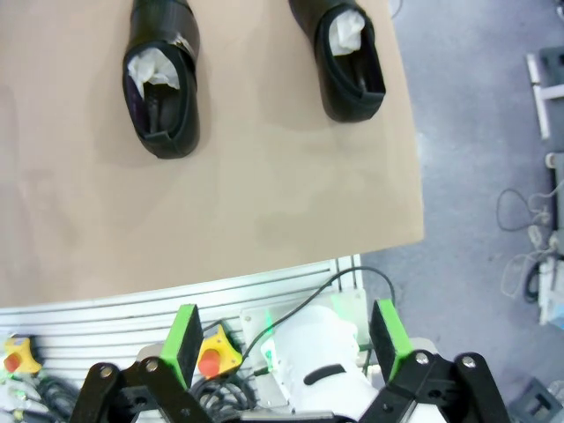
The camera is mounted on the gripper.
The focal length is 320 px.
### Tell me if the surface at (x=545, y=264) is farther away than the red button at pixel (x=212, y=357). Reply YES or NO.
YES.

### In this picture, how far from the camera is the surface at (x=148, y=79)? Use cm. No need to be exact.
Around 33cm.

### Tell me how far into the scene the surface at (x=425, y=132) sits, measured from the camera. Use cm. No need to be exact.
Around 135cm.

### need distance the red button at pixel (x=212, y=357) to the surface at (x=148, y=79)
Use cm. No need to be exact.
Around 44cm.

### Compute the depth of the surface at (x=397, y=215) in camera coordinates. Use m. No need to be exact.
Around 0.44m.

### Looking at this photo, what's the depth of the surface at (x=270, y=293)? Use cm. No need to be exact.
Around 57cm.

